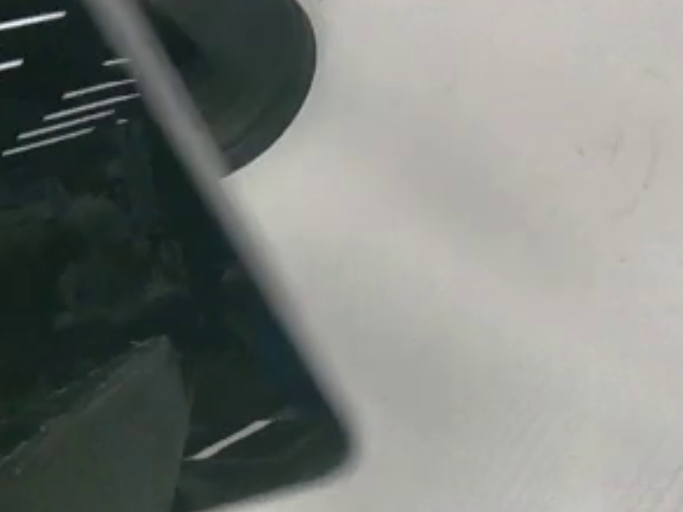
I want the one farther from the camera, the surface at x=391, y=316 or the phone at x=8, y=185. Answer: the surface at x=391, y=316
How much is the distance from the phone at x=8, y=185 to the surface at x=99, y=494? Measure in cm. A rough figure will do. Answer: about 6 cm
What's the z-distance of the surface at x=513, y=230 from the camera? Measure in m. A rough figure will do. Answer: about 0.34 m
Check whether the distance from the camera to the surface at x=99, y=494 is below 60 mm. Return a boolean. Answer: false
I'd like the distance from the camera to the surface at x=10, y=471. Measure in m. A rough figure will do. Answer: about 0.10 m
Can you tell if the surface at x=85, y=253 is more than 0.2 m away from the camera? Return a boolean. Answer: false
